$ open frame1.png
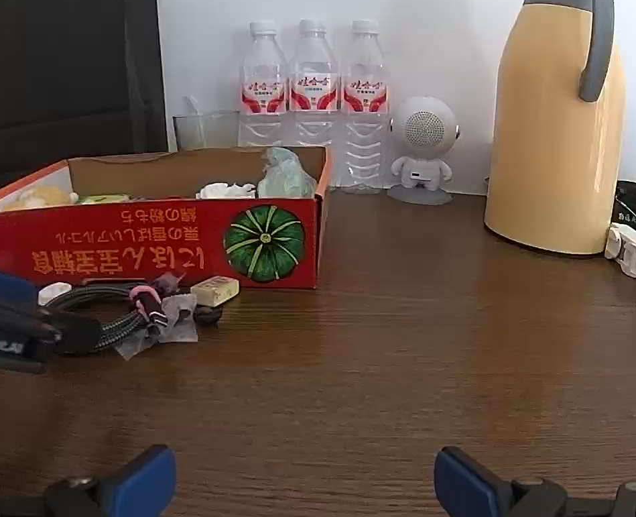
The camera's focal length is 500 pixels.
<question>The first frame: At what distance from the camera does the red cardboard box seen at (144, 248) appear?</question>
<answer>36.5cm</answer>
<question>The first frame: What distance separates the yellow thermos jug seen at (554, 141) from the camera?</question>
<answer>43.2cm</answer>
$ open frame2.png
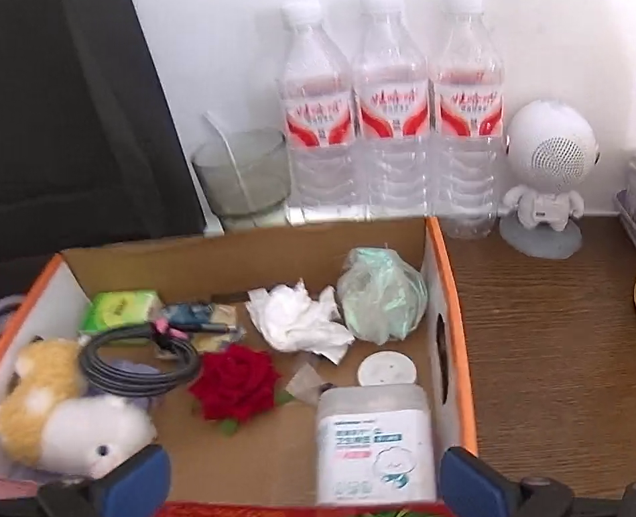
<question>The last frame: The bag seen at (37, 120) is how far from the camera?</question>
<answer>35.1cm</answer>
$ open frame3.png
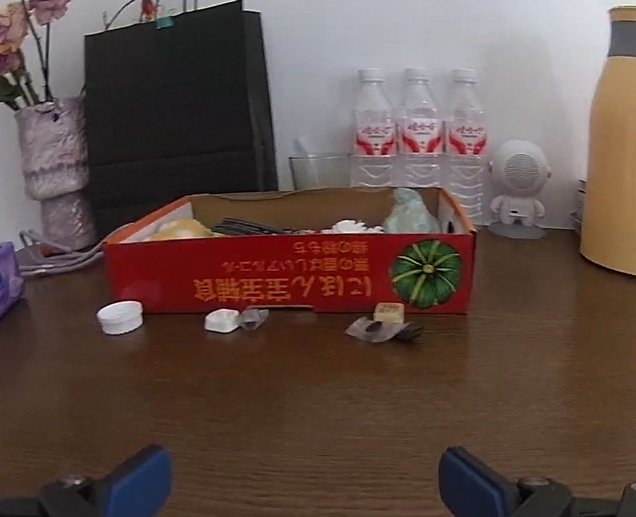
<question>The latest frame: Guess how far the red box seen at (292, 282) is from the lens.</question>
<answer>42.0cm</answer>
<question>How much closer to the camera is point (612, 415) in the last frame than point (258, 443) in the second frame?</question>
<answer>5.2cm</answer>
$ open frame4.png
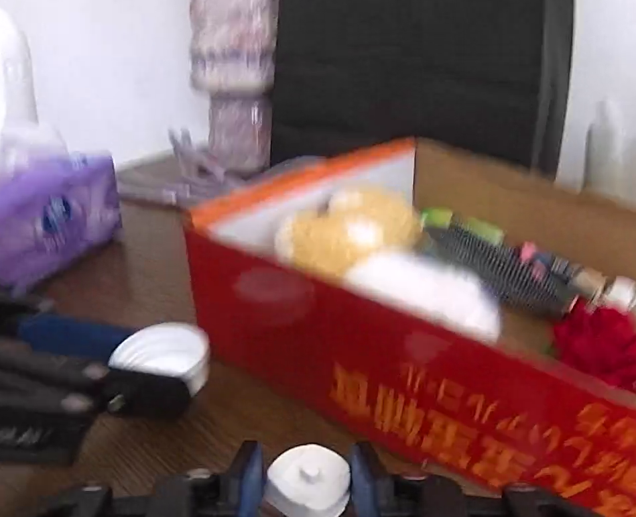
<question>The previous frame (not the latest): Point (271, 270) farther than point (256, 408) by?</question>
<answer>12.3cm</answer>
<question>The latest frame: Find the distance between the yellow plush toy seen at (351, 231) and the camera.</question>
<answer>24.6cm</answer>
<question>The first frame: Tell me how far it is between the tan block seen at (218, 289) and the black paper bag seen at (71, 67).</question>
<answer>40.6cm</answer>
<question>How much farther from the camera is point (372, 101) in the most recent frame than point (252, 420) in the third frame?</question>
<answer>12.8cm</answer>
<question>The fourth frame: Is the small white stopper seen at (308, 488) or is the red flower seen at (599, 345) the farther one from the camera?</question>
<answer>the red flower</answer>
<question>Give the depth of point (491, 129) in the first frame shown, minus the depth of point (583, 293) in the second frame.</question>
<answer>26.3cm</answer>
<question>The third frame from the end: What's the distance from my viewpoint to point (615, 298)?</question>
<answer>37.2cm</answer>
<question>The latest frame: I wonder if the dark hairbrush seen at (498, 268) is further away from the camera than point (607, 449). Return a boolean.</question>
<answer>true</answer>
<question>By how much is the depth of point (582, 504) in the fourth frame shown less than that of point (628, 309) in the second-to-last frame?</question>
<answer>26.7cm</answer>
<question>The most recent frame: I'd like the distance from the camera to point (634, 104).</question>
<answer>36.4cm</answer>
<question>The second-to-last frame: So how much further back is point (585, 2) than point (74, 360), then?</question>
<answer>23.1cm</answer>
